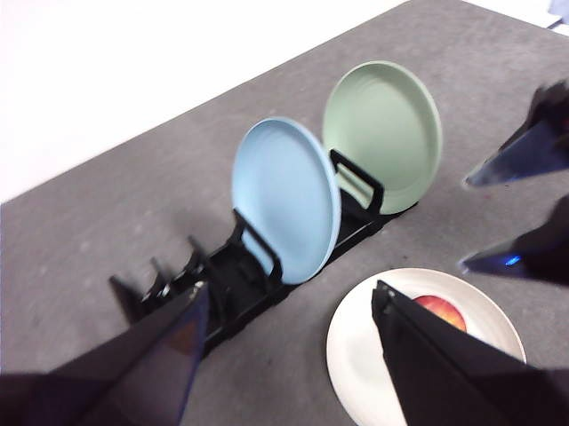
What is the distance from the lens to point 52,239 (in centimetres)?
64.6

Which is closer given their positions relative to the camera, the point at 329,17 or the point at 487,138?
the point at 487,138

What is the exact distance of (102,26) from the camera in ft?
2.148

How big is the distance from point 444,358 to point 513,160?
0.818ft

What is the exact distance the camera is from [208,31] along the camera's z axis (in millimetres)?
769

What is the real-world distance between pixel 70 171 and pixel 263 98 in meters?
0.392

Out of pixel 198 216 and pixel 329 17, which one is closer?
pixel 198 216

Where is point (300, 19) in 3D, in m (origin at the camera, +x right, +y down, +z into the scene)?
(0.021, -0.421, 0.878)

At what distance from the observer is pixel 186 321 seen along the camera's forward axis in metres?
0.092

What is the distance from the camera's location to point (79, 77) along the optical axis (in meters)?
0.679

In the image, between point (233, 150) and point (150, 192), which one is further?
point (233, 150)

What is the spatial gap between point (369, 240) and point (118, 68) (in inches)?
20.66

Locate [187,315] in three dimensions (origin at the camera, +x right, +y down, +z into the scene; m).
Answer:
(-0.024, 0.023, 0.093)

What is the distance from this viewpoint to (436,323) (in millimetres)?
85

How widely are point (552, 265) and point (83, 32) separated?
708 millimetres

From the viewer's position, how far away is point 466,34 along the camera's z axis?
0.871 metres

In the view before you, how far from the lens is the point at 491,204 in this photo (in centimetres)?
57.2

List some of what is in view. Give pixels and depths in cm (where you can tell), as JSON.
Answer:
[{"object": "plate", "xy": [364, 356]}, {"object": "rack", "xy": [232, 284], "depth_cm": 53.3}]
